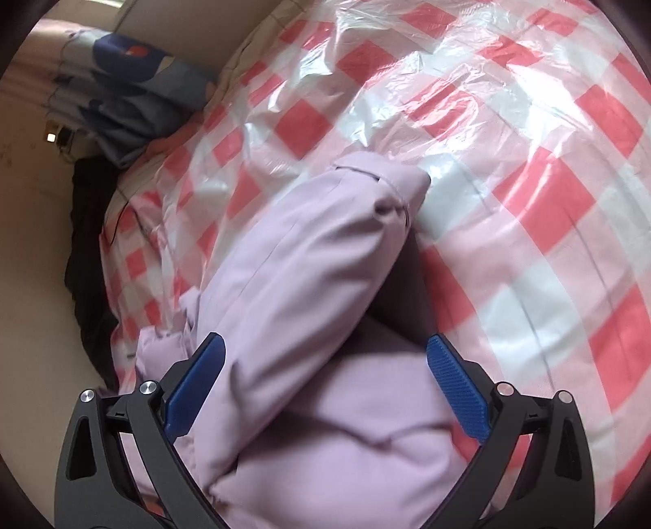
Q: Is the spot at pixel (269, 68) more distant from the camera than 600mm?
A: no
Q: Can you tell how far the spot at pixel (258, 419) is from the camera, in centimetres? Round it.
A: 11cm
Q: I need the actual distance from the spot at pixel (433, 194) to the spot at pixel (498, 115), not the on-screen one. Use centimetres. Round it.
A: 9cm
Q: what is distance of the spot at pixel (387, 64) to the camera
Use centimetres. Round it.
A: 20cm
